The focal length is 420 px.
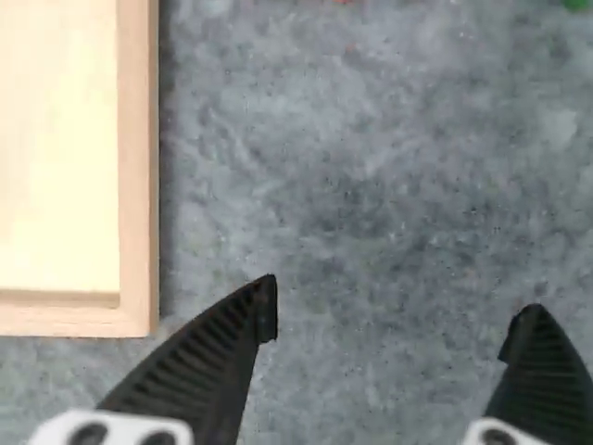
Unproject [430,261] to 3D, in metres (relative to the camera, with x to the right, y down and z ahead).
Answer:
(0.043, 0.013, 0.143)

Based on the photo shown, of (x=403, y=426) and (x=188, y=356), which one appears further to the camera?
(x=403, y=426)

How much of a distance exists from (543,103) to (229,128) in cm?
10.4

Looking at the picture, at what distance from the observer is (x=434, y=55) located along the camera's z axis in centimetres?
13.6

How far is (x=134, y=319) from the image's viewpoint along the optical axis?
0.449 feet

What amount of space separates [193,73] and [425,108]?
7.7 centimetres

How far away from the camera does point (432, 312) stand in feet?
0.475

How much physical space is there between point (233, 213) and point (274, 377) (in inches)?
2.32

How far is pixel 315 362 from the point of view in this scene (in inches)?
5.71

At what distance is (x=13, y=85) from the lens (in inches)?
5.33

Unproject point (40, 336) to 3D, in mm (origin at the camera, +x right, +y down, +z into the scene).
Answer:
(-90, 38, 141)

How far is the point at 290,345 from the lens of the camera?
14.5 cm

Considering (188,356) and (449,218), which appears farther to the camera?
(449,218)

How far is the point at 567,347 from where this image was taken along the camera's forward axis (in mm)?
97

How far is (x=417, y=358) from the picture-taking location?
14.6 cm

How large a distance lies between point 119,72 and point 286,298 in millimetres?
90

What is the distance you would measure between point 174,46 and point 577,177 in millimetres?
140

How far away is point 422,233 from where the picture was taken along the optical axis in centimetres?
14.2

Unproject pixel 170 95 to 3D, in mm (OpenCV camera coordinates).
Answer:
(-44, -41, 136)

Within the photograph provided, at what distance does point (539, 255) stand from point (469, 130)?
5.0 cm
